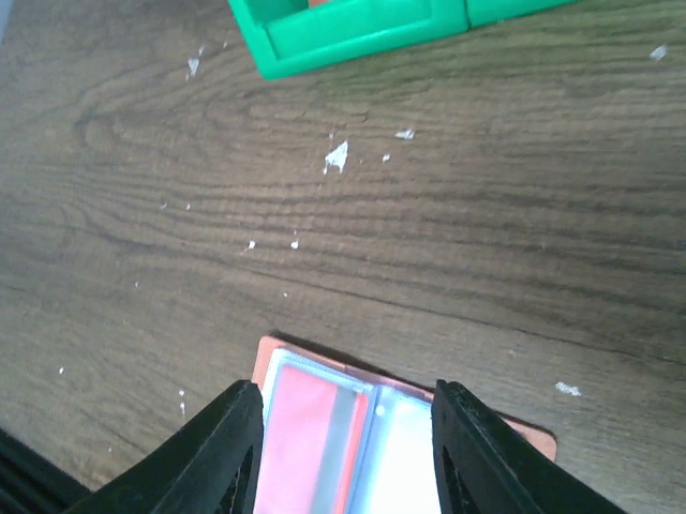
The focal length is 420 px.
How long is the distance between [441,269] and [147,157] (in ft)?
0.832

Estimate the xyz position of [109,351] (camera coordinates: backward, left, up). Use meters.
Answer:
(-0.316, 0.176, -0.072)

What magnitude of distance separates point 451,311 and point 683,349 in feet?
0.297

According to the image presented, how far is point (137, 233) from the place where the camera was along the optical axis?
1.059 ft

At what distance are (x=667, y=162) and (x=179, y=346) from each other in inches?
11.34

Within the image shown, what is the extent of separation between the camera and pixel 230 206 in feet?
0.926

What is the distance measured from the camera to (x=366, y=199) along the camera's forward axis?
0.236m

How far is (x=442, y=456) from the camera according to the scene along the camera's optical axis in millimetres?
91

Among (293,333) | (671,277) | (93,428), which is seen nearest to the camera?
(671,277)

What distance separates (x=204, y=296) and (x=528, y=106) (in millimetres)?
223

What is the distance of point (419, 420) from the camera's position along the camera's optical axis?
0.196m

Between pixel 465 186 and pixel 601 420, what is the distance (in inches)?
4.68

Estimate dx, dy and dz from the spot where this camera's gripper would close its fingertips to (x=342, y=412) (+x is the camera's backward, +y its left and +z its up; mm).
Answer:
(-113, 1, -44)

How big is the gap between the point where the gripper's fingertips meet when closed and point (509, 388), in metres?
0.121

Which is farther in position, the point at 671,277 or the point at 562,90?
the point at 562,90

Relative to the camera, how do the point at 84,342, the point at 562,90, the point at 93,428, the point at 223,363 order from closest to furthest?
the point at 562,90
the point at 223,363
the point at 93,428
the point at 84,342

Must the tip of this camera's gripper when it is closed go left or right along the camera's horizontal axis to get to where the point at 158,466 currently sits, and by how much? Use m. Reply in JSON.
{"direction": "left", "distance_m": 0.027}

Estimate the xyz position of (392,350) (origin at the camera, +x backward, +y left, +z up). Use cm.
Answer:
(-21.5, -2.7, -4.8)

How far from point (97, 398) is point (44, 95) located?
1.051ft

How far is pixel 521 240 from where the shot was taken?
0.195 m

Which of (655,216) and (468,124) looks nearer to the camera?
(655,216)

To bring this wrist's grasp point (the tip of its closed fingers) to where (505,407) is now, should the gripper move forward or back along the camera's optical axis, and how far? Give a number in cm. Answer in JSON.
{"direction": "forward", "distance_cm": 9.1}

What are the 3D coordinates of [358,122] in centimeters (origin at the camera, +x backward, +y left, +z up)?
(-24.6, -1.0, 7.9)

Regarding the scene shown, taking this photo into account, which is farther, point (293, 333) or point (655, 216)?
point (293, 333)

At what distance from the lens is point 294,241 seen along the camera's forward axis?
0.833ft

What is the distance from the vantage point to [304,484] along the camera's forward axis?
0.216 m

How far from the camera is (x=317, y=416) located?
0.214 m
